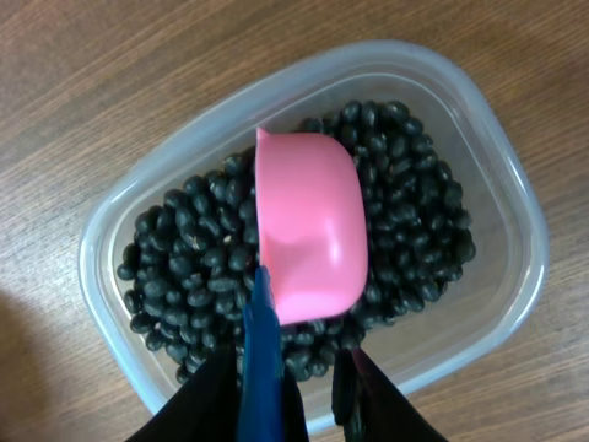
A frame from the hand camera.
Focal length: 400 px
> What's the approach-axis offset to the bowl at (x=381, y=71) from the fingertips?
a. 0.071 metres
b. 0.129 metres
a. 0.071 metres
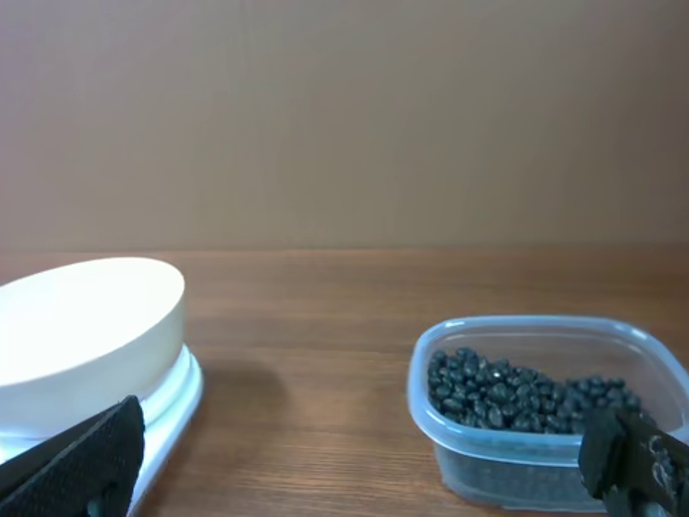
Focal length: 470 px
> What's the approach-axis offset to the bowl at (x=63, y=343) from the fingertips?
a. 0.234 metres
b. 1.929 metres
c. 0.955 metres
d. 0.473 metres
a. 0.234 metres
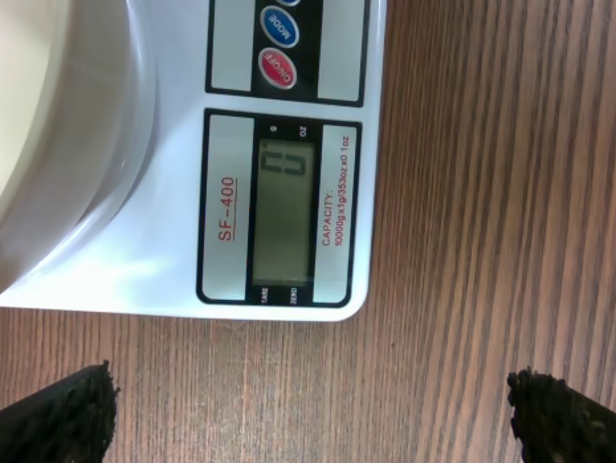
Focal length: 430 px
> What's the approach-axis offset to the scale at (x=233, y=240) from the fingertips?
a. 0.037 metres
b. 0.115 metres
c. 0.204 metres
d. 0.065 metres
d. 0.065 metres
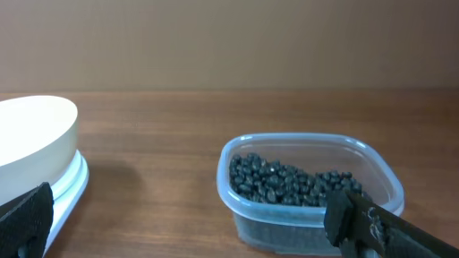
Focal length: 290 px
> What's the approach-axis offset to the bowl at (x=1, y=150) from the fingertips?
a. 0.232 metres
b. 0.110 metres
a. 0.232 metres
